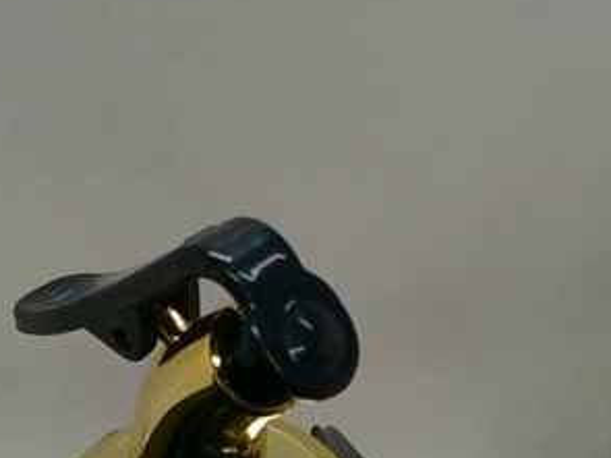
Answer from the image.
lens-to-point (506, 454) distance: 71.2 centimetres
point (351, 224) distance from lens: 58.3 centimetres
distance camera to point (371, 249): 59.5 centimetres
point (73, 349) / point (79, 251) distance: 7.9 centimetres
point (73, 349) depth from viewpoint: 58.0 centimetres
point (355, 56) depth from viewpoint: 53.6 centimetres
